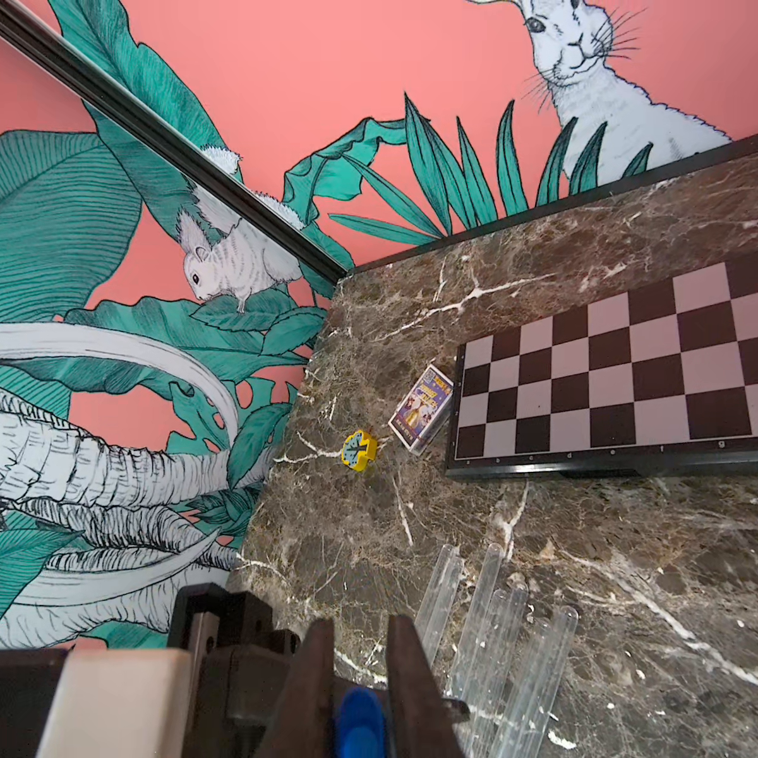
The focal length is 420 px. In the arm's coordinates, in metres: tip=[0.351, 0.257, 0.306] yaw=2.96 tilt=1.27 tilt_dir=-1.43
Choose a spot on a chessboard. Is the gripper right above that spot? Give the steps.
Chessboard: pixel (695, 374)
Where the gripper would land: (710, 710)
Error right in the picture: about 0.078 m (measured in the arm's xy plane; from this camera angle, the point appears left of the landing spot)
Error up in the picture: about 0.177 m
Picture right, in the arm's axes = (cos(yaw), sin(yaw)) = (cos(2.96), sin(2.96)) = (-0.984, 0.181)
Picture up, in the arm's axes = (-sin(yaw), cos(yaw)) = (-0.181, -0.984)
Move = error right * picture right + error up * picture up = 0.078 * (-0.984, 0.181) + 0.177 * (-0.181, -0.984) = (-0.109, -0.160) m
Goal = tip + move = (0.351, 0.257) + (-0.109, -0.160) = (0.242, 0.097) m
Length of the move = sqrt((-0.109)^2 + (-0.160)^2) = 0.194 m
Lined up (within 0.02 m)? 0.194 >= 0.02, so no
